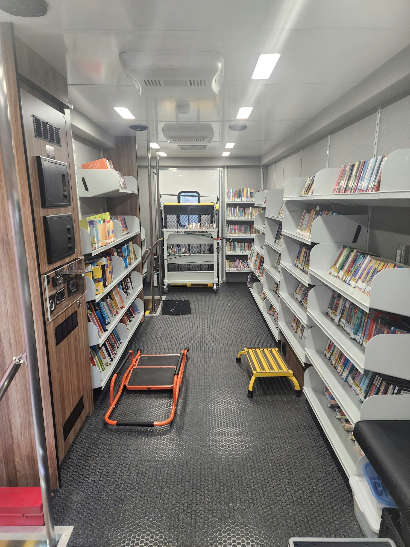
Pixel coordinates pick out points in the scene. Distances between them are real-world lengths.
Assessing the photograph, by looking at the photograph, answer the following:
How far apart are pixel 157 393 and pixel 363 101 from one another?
2.90 metres

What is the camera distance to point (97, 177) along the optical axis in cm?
321

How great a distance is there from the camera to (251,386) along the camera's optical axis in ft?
9.36

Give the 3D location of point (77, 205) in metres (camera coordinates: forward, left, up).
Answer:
(2.32, 0.93, 0.49)

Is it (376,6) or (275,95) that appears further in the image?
(275,95)

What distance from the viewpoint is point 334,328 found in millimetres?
2254

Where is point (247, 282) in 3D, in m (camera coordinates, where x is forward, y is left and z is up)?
(6.23, -0.84, -0.17)

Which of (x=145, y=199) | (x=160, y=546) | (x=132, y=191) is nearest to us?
(x=160, y=546)

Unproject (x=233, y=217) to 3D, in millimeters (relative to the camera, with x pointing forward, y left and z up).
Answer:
(6547, -590, 1166)

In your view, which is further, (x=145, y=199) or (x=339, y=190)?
(x=145, y=199)

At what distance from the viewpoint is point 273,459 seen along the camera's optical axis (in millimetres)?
2176

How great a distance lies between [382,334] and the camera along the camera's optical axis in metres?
1.60

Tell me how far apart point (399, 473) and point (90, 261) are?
256 cm

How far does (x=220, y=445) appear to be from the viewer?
7.57 ft

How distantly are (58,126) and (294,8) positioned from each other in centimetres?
151

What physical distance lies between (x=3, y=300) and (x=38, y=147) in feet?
2.88

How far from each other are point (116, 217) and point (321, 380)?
299 centimetres

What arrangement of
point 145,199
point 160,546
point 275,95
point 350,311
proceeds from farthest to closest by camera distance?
point 145,199 → point 275,95 → point 350,311 → point 160,546

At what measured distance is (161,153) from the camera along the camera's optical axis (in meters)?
6.04

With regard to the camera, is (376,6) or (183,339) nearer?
(376,6)

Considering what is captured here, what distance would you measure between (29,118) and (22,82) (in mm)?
181

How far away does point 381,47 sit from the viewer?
178cm

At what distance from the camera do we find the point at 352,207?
8.98ft
